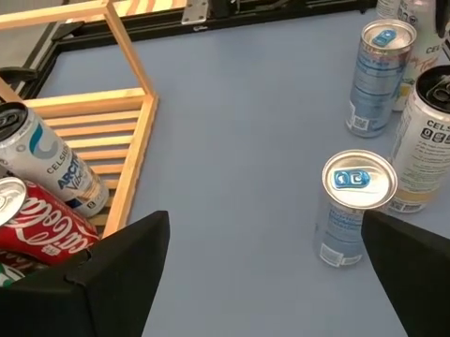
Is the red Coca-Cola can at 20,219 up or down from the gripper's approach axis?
Down
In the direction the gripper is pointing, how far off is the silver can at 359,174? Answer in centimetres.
11.2 cm
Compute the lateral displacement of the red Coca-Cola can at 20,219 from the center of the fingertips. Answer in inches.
Left 7.9 in
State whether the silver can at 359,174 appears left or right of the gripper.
Right
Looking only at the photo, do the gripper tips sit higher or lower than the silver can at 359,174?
Lower
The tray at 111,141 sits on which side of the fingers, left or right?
Left
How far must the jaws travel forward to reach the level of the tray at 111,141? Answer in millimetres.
349 mm
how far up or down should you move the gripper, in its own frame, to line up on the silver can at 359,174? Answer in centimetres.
Down 2.3 cm
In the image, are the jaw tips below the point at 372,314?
No
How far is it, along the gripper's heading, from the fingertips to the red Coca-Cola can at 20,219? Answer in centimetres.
13.3 cm
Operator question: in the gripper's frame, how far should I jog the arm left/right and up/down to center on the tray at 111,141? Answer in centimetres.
Left 20.4 cm, down 6.0 cm
